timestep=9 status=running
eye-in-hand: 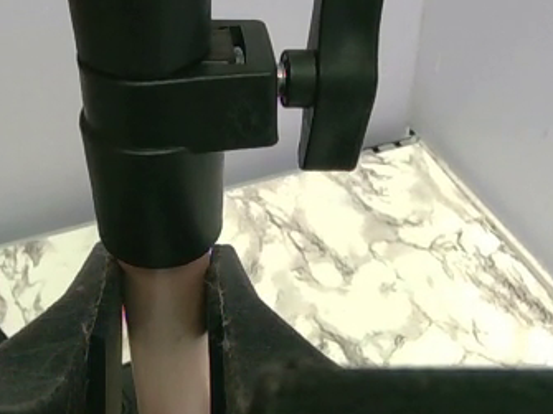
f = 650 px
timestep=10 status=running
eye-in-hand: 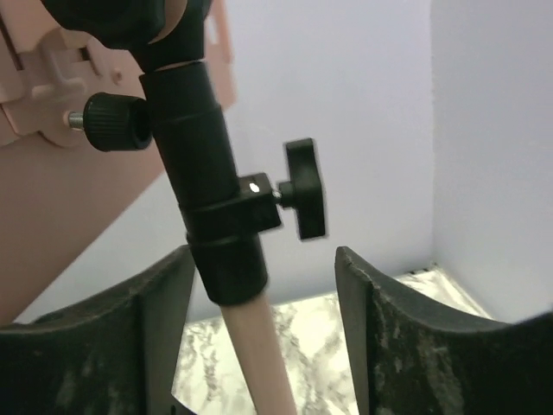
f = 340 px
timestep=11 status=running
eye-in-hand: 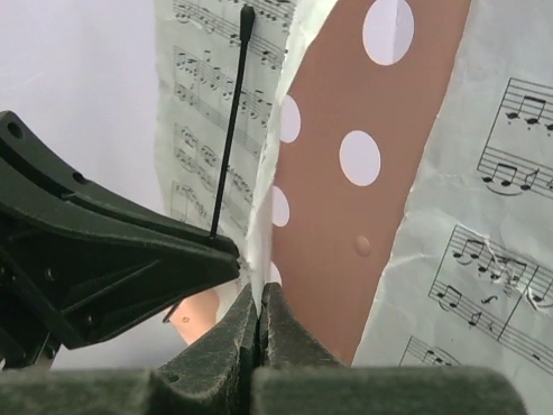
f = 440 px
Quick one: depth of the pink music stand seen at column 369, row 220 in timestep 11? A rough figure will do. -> About 160mm
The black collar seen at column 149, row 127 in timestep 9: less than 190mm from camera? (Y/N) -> Y
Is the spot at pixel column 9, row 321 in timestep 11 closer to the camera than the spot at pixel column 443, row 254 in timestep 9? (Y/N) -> Y
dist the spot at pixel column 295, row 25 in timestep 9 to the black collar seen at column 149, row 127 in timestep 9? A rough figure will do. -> About 628mm
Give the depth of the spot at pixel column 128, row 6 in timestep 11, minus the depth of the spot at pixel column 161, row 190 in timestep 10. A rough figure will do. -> -102mm
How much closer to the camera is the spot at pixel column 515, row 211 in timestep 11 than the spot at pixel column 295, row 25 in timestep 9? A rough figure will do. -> 587mm
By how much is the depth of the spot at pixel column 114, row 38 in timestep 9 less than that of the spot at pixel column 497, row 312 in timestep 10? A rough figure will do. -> 477mm
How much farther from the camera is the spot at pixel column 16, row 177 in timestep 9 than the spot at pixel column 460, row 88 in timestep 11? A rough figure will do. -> 576mm
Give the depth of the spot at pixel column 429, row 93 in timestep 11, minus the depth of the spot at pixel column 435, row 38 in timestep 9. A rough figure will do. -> -620mm
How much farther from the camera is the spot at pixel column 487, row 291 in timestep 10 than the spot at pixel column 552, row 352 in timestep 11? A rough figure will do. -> 474mm
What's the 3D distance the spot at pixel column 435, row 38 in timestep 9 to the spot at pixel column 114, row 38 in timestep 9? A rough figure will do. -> About 702mm
